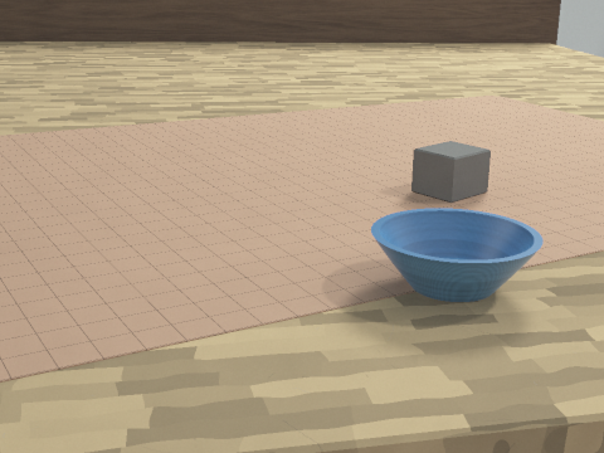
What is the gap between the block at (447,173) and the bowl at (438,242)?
About 102 millimeters.
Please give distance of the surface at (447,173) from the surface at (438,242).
About 121 millimeters.
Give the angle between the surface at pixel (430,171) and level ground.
About 90°.
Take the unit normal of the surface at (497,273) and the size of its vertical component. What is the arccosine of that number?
About 53°.
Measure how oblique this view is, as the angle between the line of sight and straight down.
About 72°.
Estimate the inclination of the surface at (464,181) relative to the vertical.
About 0°.
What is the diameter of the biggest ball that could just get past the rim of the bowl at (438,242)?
About 74 millimeters.
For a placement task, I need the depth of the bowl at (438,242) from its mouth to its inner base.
About 20 millimeters.
